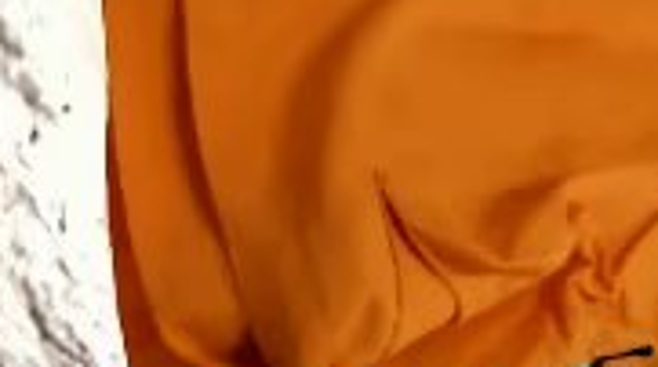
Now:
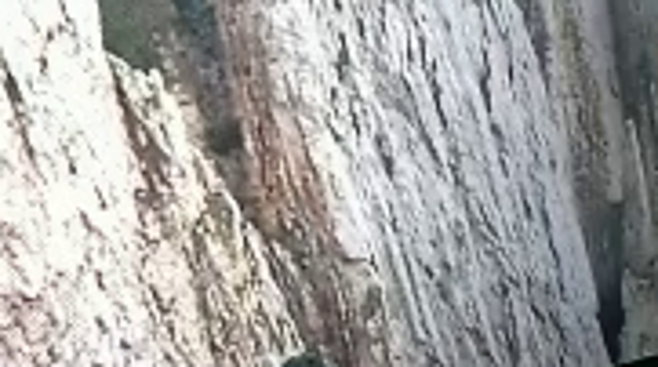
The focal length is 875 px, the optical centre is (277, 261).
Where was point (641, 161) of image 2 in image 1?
out of view
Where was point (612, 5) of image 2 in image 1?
out of view
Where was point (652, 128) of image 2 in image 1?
out of view
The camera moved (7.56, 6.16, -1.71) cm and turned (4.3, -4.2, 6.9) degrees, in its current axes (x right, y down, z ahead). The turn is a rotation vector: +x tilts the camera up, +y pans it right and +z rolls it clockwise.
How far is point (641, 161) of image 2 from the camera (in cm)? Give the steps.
Same point in image 1: out of view, so can't triangulate
Depth ≈ 34.5 cm
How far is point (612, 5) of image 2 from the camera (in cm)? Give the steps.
Same point in image 1: out of view, so can't triangulate
Depth ≈ 32.8 cm
